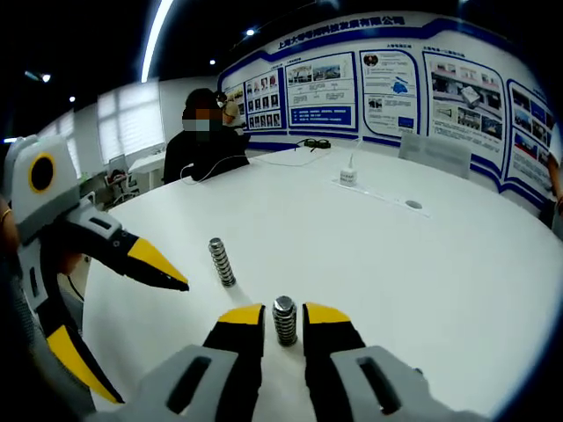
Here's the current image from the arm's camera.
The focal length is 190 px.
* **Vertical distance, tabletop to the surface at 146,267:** 85 mm
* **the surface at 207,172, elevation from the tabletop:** 18 mm
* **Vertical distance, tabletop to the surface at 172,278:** 76 mm
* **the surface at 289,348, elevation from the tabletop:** 0 mm
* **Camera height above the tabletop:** 154 mm
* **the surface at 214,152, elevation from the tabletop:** 75 mm
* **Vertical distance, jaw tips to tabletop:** 39 mm
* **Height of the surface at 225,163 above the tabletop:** 26 mm
